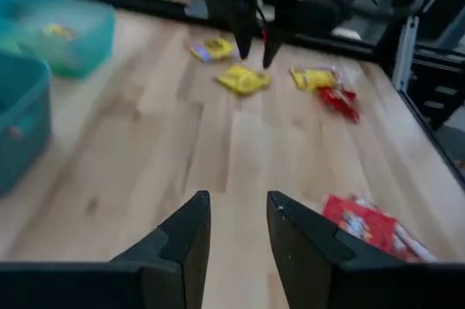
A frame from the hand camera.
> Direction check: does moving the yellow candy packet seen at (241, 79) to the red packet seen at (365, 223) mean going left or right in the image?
right
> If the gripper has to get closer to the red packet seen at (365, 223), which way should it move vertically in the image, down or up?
down
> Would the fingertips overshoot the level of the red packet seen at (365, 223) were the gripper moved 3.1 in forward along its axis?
no
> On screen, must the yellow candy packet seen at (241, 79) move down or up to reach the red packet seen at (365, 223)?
down
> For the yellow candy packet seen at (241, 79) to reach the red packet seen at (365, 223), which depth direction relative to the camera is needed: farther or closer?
closer
